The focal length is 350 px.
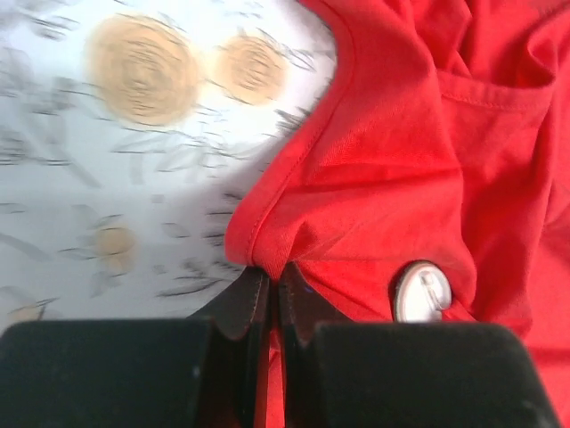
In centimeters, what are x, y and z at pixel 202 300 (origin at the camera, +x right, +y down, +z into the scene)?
(-3.3, 3.7, 15.4)

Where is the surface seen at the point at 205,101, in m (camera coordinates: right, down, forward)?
(-0.029, -0.046, 0.138)

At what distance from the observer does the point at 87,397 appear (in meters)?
0.030

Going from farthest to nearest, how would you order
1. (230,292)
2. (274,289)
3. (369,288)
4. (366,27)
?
1. (369,288)
2. (366,27)
3. (274,289)
4. (230,292)

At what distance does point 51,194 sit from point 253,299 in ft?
0.288

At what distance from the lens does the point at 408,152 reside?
164mm

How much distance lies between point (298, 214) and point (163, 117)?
0.212ft

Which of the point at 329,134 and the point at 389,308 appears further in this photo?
the point at 389,308

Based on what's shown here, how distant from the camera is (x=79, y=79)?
0.122m

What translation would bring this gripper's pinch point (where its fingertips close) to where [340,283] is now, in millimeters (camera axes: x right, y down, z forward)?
(31, 14, 18)

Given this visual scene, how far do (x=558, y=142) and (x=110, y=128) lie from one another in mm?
223

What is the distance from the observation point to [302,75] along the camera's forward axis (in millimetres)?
151

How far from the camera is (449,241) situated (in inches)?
7.07

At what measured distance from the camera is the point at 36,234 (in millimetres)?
127

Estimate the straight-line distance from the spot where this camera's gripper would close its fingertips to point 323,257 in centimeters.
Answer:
2.3

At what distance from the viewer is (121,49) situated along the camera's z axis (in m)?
0.125

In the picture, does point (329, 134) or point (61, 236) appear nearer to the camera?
point (61, 236)

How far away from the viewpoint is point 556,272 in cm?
23.1

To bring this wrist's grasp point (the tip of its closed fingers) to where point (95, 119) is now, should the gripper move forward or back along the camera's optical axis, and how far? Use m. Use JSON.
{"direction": "back", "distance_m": 0.023}

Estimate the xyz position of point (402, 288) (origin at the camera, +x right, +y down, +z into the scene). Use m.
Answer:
(0.063, 0.036, 0.176)

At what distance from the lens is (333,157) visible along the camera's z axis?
0.501ft

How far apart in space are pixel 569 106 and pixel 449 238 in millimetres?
105

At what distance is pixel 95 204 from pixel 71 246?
0.060 ft

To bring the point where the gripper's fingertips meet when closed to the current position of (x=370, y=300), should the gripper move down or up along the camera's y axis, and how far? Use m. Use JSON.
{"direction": "down", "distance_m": 0.023}

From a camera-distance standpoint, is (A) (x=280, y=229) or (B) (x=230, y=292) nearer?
(B) (x=230, y=292)

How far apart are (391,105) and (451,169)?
0.168ft

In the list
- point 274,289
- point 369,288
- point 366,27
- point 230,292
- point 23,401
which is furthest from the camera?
point 369,288
